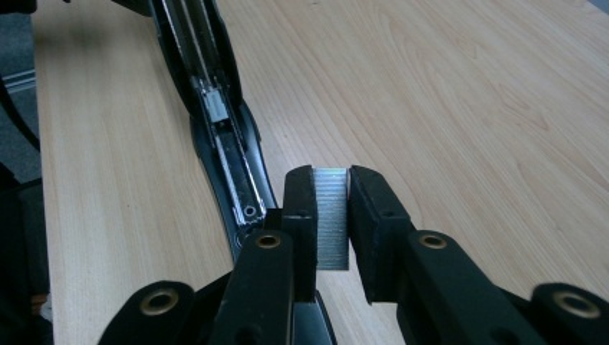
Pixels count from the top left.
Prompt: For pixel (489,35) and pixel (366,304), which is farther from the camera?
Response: pixel (489,35)

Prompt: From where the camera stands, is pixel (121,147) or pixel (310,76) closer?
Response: pixel (121,147)

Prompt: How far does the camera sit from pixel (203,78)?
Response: about 24.0 cm

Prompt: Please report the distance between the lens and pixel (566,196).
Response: about 24.5 cm

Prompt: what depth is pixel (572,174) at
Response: about 25.4 cm

